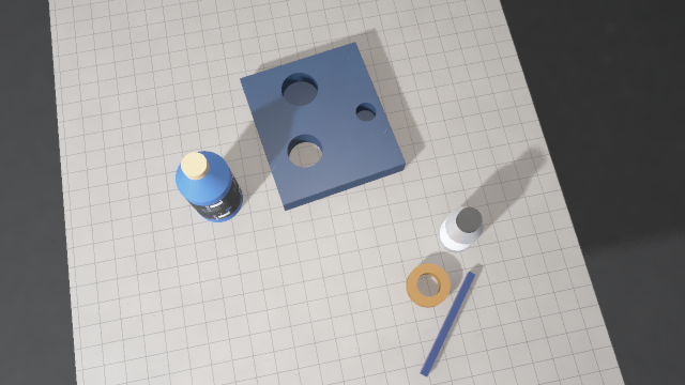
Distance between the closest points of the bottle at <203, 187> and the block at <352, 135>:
0.048 metres
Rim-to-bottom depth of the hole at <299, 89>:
0.028 metres
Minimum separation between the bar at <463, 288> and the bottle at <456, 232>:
0.029 metres
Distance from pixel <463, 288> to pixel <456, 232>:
0.091 metres
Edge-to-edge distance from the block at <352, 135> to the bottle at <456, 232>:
0.094 metres
